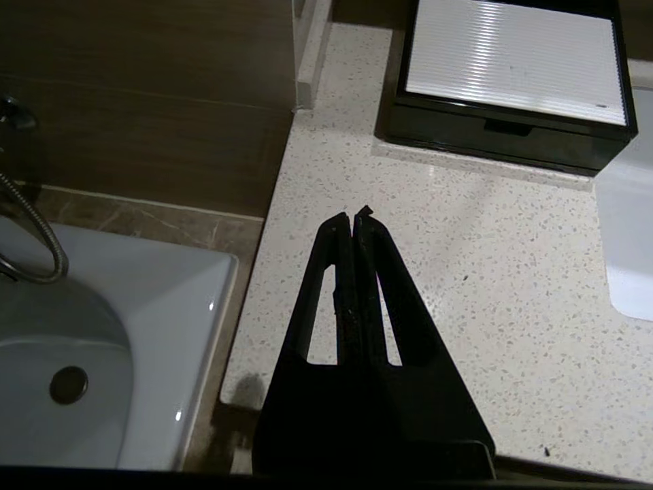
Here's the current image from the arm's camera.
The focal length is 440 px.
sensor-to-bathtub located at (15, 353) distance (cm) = 93.2
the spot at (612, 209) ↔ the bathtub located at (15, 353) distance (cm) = 114.9
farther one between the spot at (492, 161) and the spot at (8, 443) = spot at (8, 443)
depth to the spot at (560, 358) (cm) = 36.8
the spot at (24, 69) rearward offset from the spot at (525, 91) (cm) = 7.4
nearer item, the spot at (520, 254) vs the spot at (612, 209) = spot at (520, 254)
